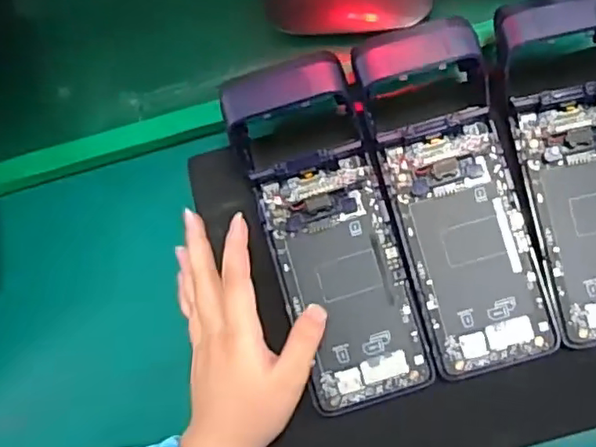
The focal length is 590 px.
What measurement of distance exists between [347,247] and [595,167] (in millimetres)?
172

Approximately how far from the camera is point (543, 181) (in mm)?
372

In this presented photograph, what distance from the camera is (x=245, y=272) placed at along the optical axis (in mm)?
362

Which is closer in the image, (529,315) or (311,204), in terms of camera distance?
(529,315)

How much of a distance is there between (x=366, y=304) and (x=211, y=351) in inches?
3.91

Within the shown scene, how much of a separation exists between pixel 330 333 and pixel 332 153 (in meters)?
0.119

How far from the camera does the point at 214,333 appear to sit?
36.0cm

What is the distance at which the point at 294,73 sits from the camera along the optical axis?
0.395 meters

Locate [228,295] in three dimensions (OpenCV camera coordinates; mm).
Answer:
(-39, 43, 357)

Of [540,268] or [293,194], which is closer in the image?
[540,268]

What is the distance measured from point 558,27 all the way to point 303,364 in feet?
0.846

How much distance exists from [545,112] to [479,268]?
11.5 cm

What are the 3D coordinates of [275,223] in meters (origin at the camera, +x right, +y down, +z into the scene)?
(-0.013, 0.001, 0.403)

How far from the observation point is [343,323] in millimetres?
379

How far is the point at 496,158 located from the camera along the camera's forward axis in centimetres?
38.2

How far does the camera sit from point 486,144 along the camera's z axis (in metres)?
0.386

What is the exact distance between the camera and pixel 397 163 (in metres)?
0.395

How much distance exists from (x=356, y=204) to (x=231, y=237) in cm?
8.6

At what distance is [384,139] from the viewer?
39.4 cm

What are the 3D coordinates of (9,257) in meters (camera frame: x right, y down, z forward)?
(-0.202, 0.027, 0.468)
